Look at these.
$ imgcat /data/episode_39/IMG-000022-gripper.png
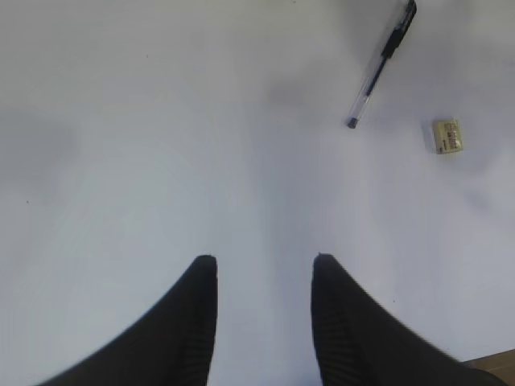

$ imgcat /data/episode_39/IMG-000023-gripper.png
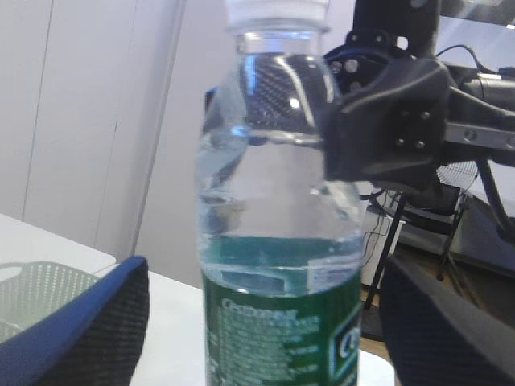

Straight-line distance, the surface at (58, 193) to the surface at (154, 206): 600mm.
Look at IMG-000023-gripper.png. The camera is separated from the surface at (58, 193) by 1494mm.
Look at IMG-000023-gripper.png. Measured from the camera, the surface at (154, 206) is 2048mm away.
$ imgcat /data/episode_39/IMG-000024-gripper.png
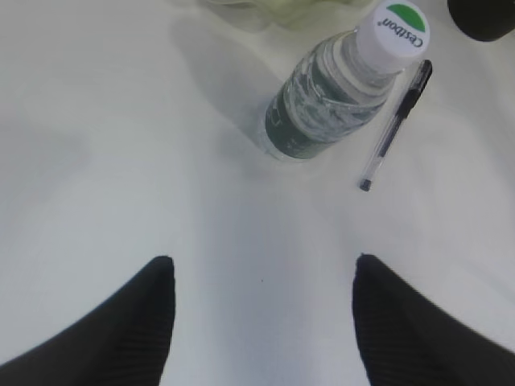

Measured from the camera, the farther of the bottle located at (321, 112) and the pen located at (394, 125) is the pen.
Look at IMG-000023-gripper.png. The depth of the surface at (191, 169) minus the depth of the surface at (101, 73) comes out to 479mm.
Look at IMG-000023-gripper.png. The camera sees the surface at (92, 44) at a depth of 1452mm.
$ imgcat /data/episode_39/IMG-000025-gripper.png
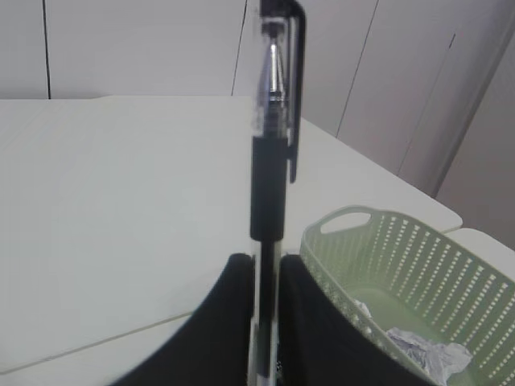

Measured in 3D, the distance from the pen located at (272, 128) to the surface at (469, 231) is 586mm.
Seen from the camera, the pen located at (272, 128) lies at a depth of 108mm.
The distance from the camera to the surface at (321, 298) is 92mm.
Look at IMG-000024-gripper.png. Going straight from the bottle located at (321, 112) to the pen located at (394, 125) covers 165mm.
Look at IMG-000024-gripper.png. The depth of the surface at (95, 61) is 330mm.
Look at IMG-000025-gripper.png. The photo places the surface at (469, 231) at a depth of 596mm.
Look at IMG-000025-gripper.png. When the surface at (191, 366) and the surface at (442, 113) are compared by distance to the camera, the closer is the surface at (191, 366).
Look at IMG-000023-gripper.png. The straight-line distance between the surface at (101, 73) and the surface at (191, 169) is 651mm.
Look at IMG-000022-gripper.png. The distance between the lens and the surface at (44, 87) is 364mm.
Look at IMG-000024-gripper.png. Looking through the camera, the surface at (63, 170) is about 310mm away.
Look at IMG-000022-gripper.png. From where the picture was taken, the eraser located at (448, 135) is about 397mm away.
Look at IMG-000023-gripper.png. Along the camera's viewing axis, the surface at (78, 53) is 1398mm out.
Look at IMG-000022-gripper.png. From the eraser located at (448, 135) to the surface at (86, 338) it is 390mm.
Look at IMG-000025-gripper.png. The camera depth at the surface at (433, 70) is 1370mm.
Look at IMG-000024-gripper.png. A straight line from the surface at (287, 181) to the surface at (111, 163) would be 147mm long.
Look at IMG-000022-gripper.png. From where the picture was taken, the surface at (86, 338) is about 351mm away.
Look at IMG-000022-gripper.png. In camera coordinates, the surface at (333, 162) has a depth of 394mm.
